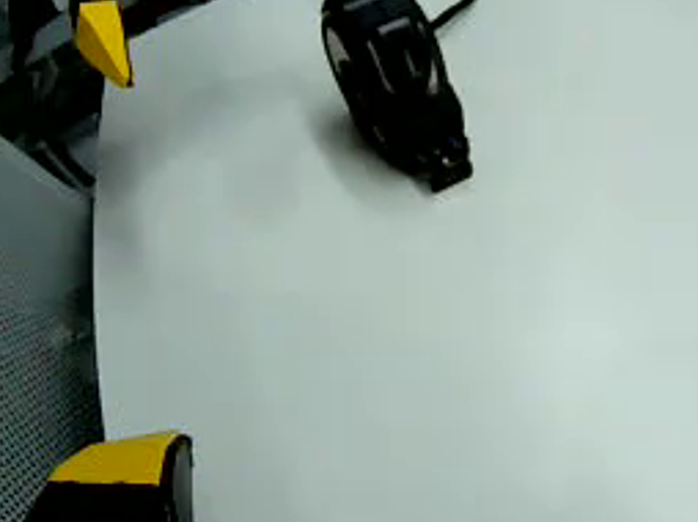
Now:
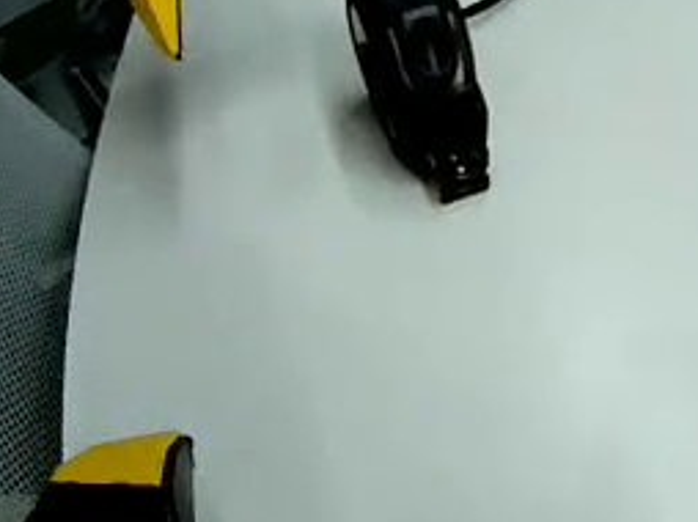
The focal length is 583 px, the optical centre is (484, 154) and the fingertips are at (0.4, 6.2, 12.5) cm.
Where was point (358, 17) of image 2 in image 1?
[336, 37]
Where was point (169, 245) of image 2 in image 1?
[182, 267]
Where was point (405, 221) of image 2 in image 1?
[396, 214]
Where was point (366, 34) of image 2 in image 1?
[346, 50]
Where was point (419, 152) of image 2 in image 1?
[405, 151]
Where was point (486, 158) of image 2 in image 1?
[467, 147]
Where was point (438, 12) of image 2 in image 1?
[409, 23]
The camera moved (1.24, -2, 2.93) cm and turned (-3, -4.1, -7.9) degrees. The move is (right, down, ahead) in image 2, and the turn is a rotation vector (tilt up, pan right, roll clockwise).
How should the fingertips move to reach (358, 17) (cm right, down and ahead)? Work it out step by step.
In image 1: (336, 37)
Lens distortion: small
Corrected for the turn = (336, 37) rotated by (3, 4.1, 7.9) degrees = (397, -10)
Shift in x = 397 - 358 = 39 px
Pixels from centre = 397 - 484 = -87 px
Depth = (focal length · move right - pixels from centre · move ahead) / shift = (583 · 1.24 - (-87) · 2.93) / 39 = (722.92 - (-254.91)) / 39 = 977.83 / 39 = 25.1 cm
Right of the camera ≈ -5.6 cm
Down from the camera ≈ -6.1 cm
Offset = (right, down, depth) - fingertips = (-5.6, -6.1, 25.1) - (0.4, 6.2, 12.5) = (-6.0, -12.3, 12.6) cm
If I closed now, would that point be between the fingertips? no
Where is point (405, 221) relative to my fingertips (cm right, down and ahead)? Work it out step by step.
In image 1: (396, 214)
Lens distortion: small
Corrected for the turn = (396, 214) rotated by (3, 4.1, 7.9) degrees = (433, 173)
Shift in y = 173 - 221 = -48 px
Pixels from centre = 173 - 154 = 19 px
Depth = (focal length · move down - pixels from centre · move ahead) / shift = (583 · (-2) - 19 · 2.93) / (-48) = (-1166 - 55.67) / (-48) = -1221.67 / (-48) = 25.5 cm
Right of the camera = (x - centre x) · depth / focal length = (405 - 484) · 25.5 / 583 = -3.5 cm
Down from the camera = (y - centre y) · depth / focal length = (221 - 154) · 25.5 / 583 = 2.9 cm
Offset = (right, down, depth) - fingertips = (-3.5, 2.9, 25.5) - (0.4, 6.2, 12.5) = (-3.9, -3.3, 13.0) cm
If I closed now, would that point be between the fingertips? no
